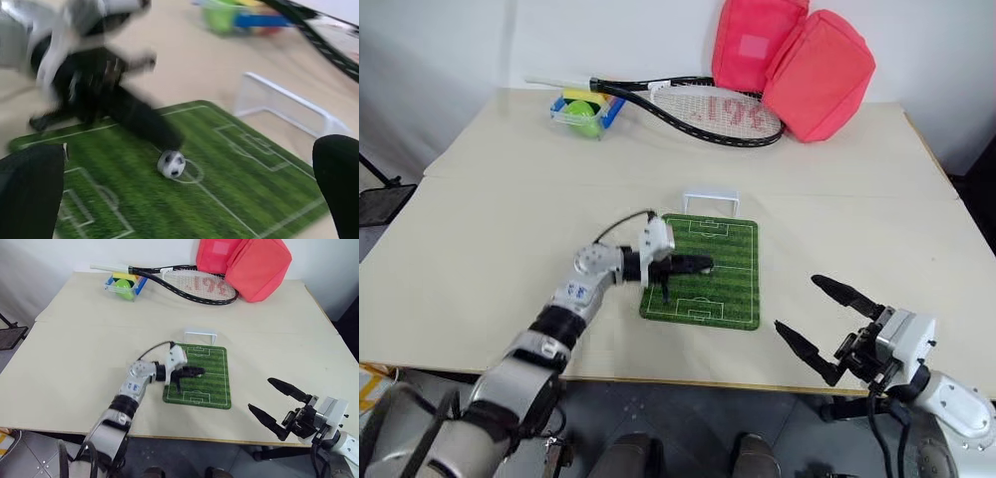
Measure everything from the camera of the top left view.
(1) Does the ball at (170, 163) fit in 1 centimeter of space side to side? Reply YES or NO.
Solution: NO
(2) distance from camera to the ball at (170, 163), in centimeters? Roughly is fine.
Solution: 28 centimeters
